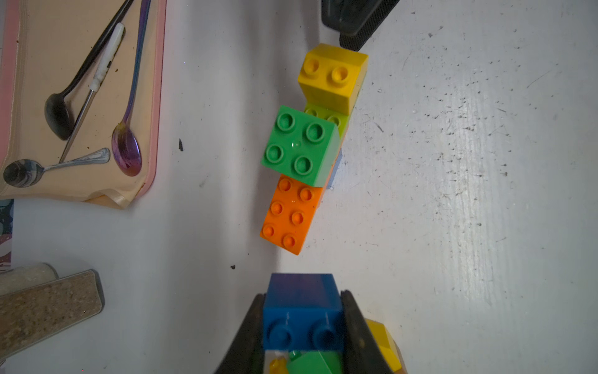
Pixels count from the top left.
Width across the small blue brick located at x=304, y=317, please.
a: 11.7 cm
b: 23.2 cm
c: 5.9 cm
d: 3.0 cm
d: 3.0 cm
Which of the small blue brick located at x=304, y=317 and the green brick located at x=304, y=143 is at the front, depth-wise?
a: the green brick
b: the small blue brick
b: the small blue brick
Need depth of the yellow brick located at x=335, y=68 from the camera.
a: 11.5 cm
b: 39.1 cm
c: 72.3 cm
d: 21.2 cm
a: 11.5 cm
